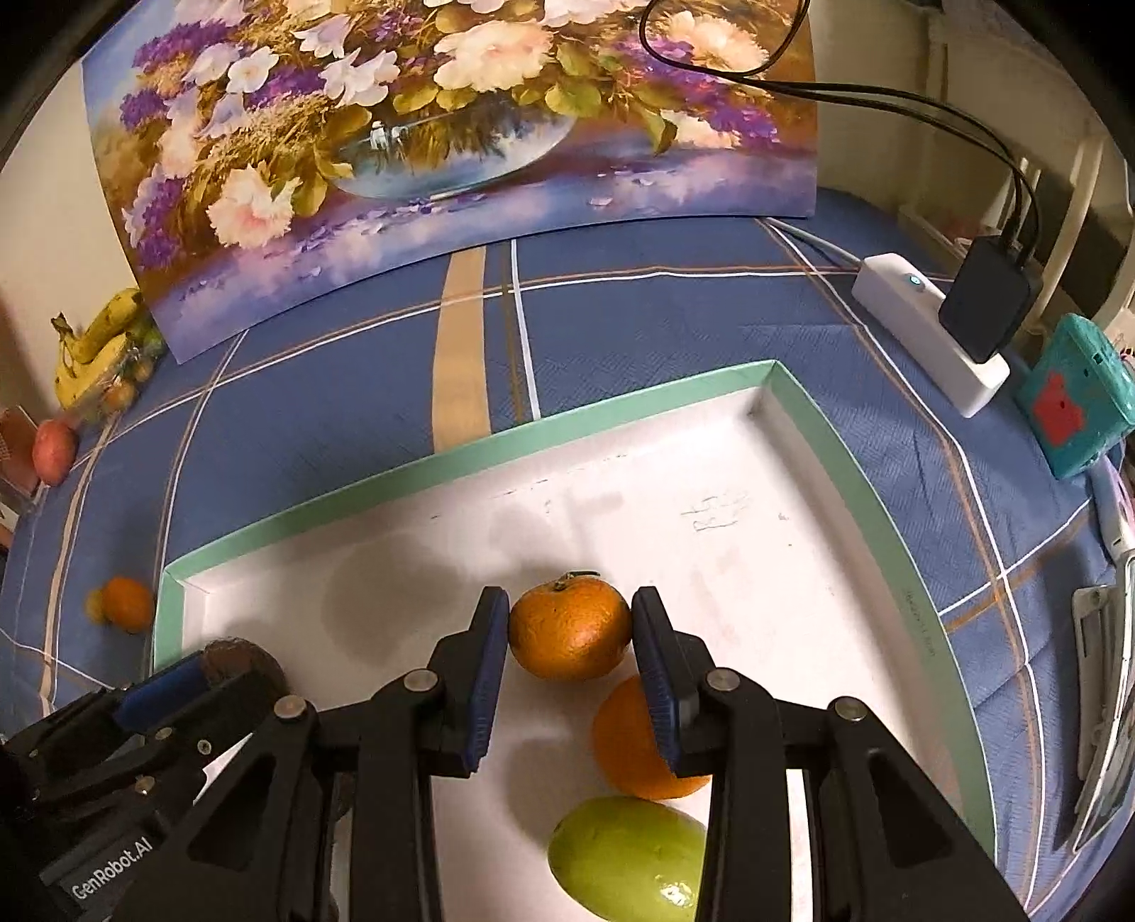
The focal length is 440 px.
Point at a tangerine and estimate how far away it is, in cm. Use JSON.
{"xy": [569, 628], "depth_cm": 10.9}
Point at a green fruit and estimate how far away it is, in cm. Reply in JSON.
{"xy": [625, 859], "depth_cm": 7.5}
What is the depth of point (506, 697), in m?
0.131
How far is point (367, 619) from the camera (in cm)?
14.9
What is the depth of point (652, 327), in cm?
20.7
